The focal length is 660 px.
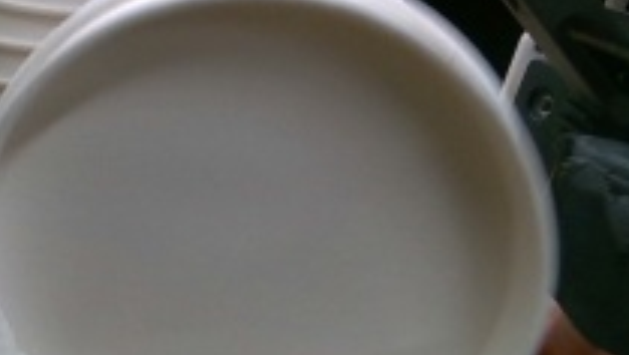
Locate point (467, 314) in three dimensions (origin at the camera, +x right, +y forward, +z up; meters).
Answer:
(0.019, 0.089, -0.017)

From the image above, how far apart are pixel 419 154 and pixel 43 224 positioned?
0.047 metres

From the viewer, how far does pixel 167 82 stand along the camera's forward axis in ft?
0.245

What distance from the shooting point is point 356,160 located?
0.082 metres

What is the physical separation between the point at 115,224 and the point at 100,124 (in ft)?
0.042

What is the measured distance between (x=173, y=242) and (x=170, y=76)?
0.021 m

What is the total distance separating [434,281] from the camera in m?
0.087

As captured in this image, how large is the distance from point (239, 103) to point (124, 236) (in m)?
0.022

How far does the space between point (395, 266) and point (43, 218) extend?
4.5 centimetres

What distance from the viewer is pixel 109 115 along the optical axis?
0.075m

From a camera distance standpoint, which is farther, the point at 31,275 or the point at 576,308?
the point at 576,308

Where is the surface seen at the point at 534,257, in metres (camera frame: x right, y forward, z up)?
(0.026, 0.086, -0.010)

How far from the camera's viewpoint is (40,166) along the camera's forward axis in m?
0.076

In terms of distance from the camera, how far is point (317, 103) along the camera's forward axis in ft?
0.257

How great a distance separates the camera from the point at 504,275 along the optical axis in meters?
0.088

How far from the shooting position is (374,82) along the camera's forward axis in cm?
7.8

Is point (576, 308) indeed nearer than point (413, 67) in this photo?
No

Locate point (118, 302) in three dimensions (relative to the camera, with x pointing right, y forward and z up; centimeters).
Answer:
(-2.5, 8.2, -1.6)

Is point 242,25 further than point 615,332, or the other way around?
point 615,332

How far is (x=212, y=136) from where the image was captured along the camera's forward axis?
7.8 cm
